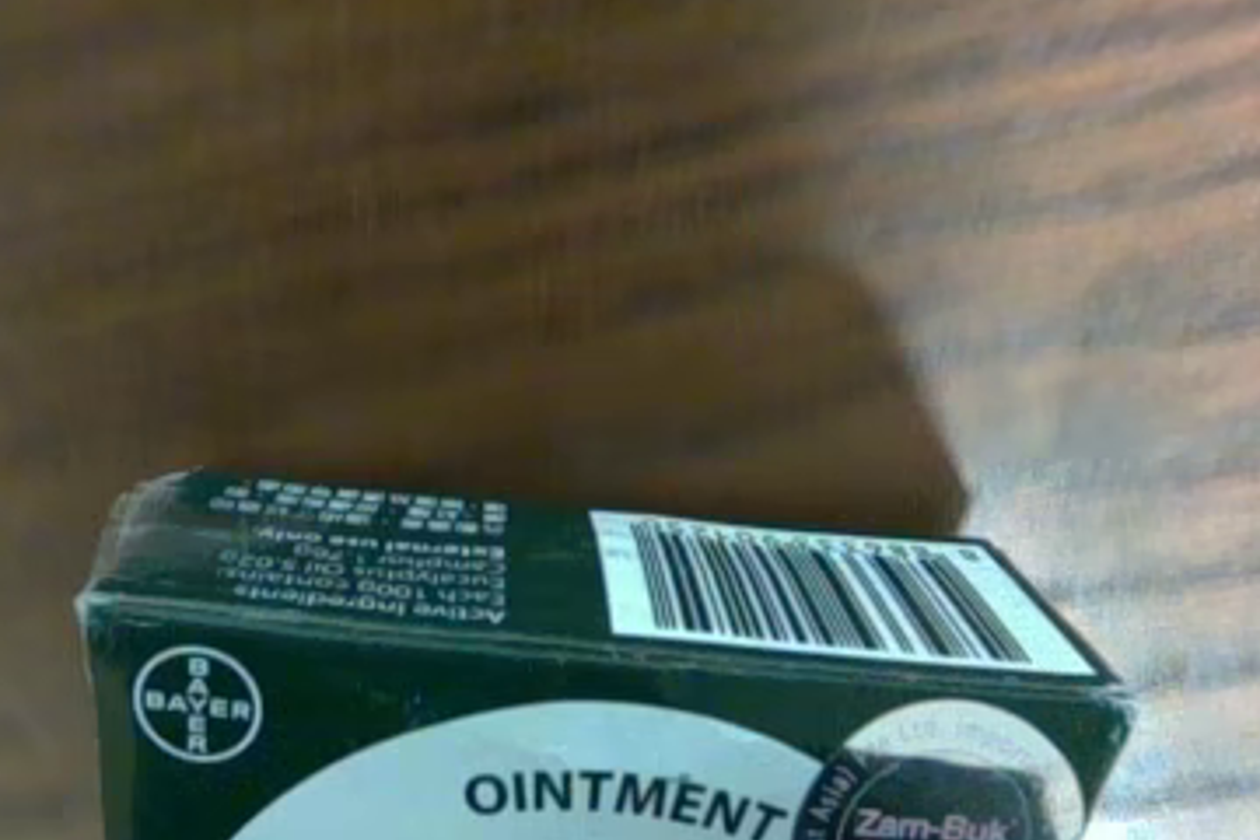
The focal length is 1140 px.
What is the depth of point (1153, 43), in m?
0.08
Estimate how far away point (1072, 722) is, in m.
0.07
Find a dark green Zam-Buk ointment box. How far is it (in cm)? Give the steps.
Pixel: (600, 789)
Opposite edges: (106, 815), (1086, 815)
Apparent span = 1086 − 106 = 980 px
True span ≈ 5.8 cm
Distance = focal length × true span ÷ apparent span = 1140 × 5.8 ÷ 980 = 6.7 cm
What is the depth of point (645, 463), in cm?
8.9
